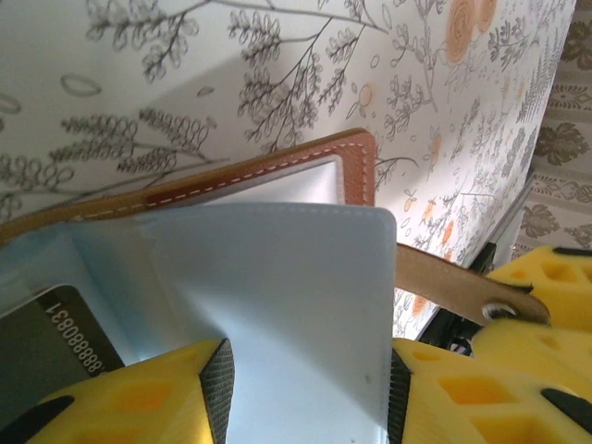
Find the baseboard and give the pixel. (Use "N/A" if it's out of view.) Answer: N/A
